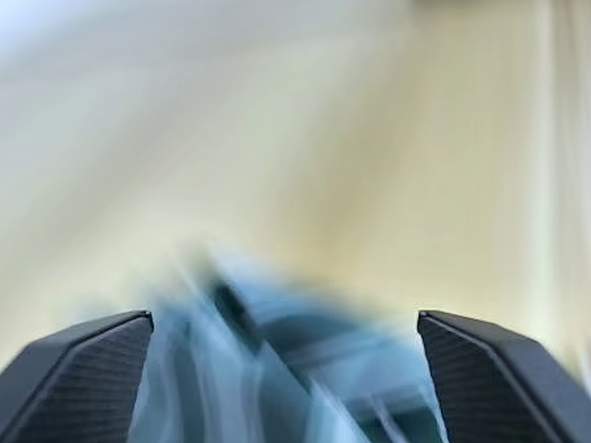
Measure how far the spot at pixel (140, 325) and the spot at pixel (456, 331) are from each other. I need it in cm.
6.9 centimeters
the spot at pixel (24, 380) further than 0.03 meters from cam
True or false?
true
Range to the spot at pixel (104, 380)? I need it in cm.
7.4 centimeters
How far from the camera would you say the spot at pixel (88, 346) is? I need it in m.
0.068 meters
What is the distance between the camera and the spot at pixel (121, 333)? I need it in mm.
81 millimeters
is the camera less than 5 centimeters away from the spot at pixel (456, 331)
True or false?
false
